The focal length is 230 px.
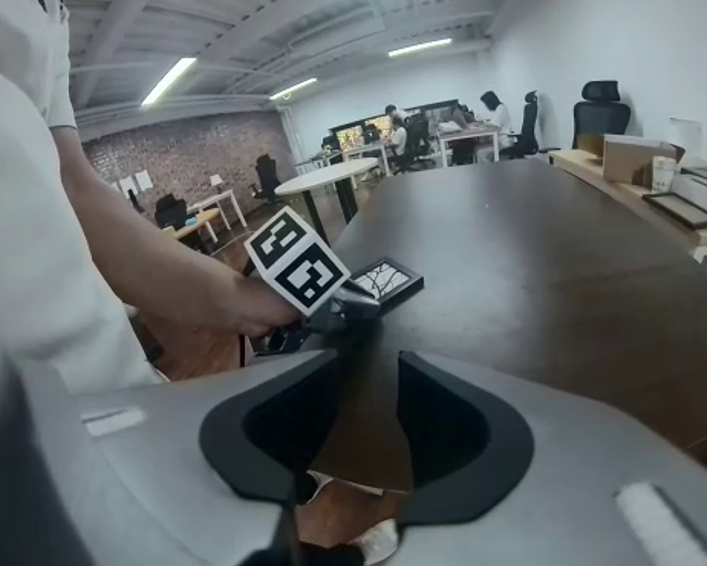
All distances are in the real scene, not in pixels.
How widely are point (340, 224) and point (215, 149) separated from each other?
2.900 metres

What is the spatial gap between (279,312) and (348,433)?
0.143m

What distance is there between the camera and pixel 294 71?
3220mm

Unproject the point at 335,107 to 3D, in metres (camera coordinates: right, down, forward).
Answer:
(-0.433, -3.627, 4.015)

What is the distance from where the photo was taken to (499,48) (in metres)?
2.009

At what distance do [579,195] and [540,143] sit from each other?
9.099 feet

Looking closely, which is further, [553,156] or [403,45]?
[403,45]

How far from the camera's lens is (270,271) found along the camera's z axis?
7.57 inches

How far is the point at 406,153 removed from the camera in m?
3.354

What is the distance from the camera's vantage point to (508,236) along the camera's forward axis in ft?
1.329

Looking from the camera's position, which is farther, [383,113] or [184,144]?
[383,113]

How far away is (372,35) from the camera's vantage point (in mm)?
2305

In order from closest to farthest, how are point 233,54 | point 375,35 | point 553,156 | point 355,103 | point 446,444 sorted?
1. point 446,444
2. point 553,156
3. point 233,54
4. point 375,35
5. point 355,103

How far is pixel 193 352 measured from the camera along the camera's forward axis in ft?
4.917

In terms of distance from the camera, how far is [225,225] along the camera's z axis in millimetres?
3777

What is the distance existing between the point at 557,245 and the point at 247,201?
476.3 cm

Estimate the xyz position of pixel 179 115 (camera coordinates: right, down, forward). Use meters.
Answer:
(-2.756, -2.441, 2.565)

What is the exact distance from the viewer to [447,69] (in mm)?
2996

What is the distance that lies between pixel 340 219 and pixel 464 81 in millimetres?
3687

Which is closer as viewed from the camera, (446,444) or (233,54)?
(446,444)

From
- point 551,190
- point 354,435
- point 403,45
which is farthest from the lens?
point 403,45

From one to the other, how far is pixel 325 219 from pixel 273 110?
381.5 centimetres

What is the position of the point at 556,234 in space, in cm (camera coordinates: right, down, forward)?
(40.3, -8.4, 35.7)
